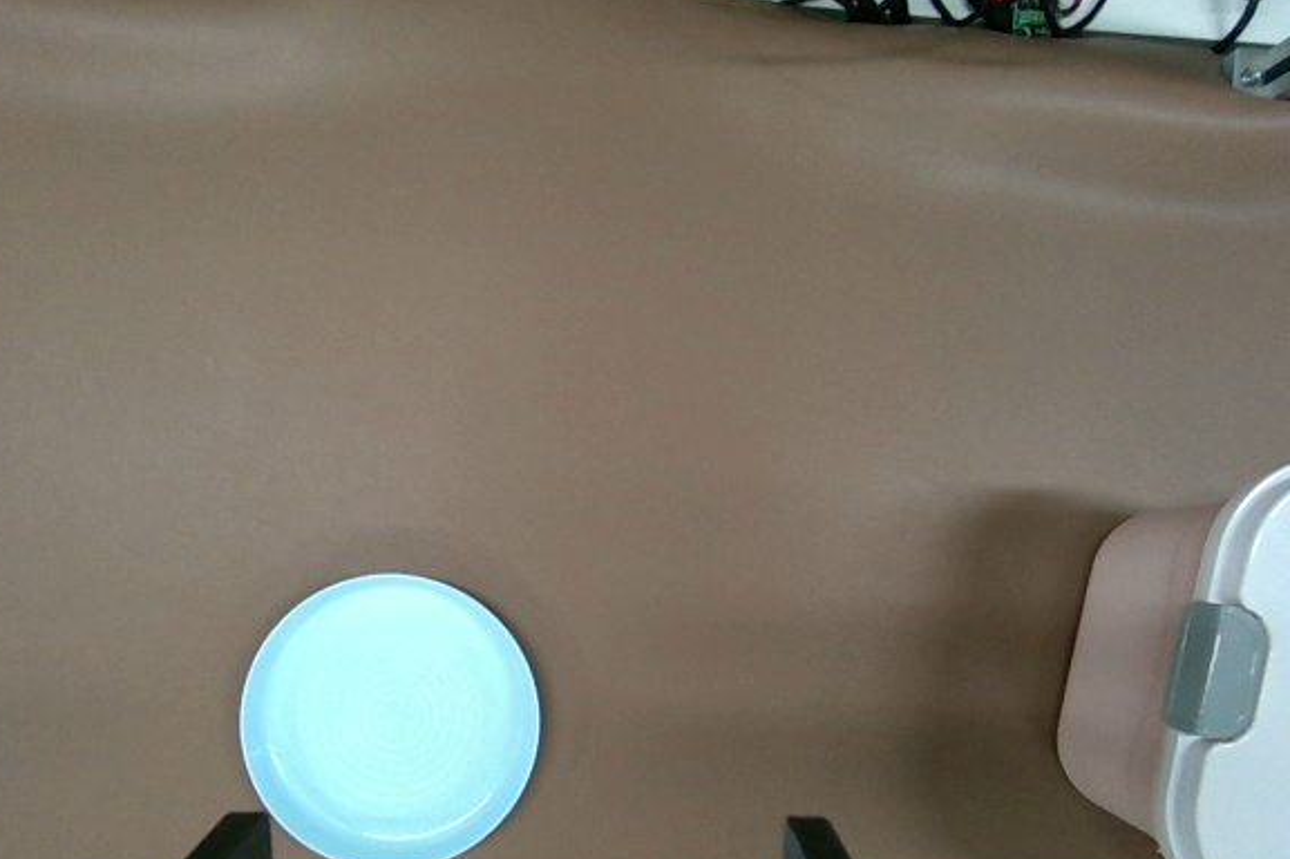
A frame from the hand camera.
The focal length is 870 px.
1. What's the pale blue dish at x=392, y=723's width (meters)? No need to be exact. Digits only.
0.19
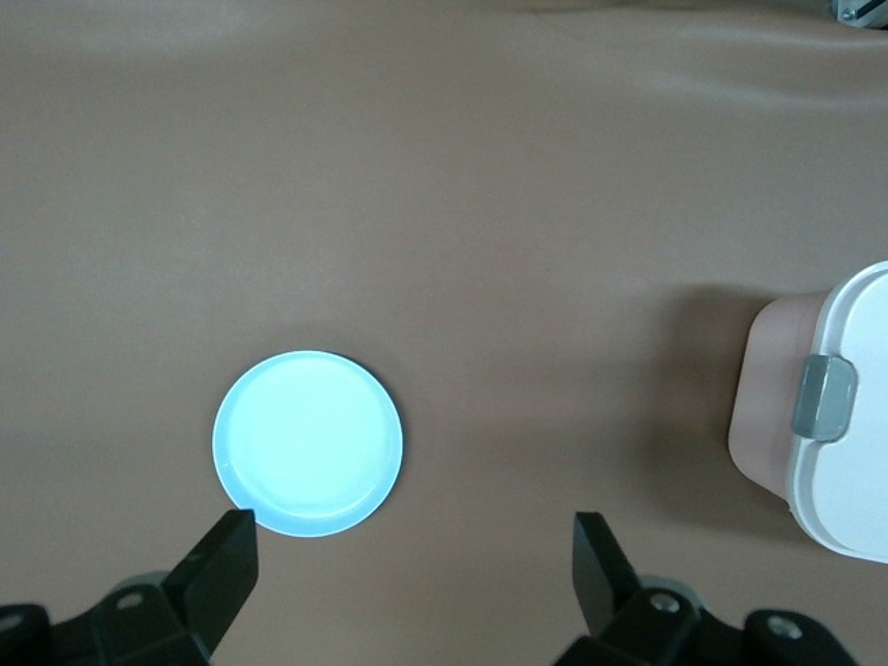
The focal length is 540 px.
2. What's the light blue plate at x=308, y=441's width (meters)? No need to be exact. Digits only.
0.19
